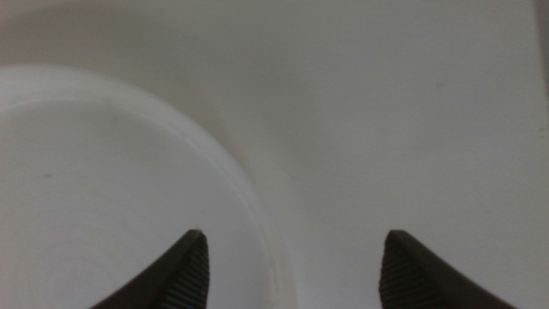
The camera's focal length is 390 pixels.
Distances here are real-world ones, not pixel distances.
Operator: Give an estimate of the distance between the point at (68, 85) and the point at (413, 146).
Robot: 13.3 cm
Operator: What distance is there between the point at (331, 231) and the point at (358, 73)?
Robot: 6.0 cm
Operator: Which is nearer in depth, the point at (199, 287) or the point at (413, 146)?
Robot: the point at (199, 287)
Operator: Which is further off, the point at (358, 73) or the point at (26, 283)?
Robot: the point at (26, 283)
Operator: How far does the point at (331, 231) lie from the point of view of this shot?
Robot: 14.9 cm
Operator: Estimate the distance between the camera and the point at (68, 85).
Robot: 15.0 cm
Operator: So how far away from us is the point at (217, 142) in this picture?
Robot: 14.7 cm
